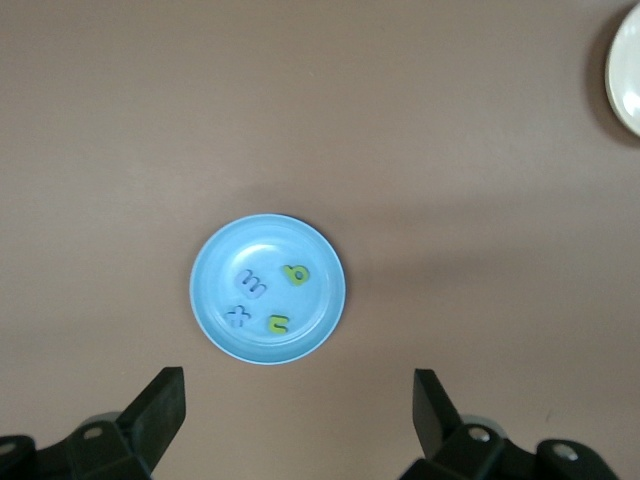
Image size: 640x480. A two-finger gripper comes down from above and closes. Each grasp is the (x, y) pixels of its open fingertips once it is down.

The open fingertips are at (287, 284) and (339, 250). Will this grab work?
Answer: Yes

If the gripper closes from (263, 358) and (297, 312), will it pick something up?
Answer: No

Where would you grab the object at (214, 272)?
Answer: [[280, 277], [343, 260]]

